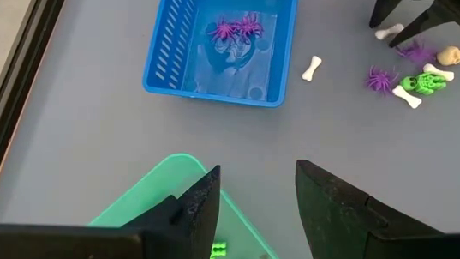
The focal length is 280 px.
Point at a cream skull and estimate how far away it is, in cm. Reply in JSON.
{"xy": [452, 56], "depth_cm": 24.2}
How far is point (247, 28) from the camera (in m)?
0.274
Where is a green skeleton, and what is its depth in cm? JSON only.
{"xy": [426, 83], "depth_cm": 24.2}
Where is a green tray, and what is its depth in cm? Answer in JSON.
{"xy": [125, 210], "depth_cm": 22.5}
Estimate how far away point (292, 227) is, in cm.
24.1
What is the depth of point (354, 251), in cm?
6.5
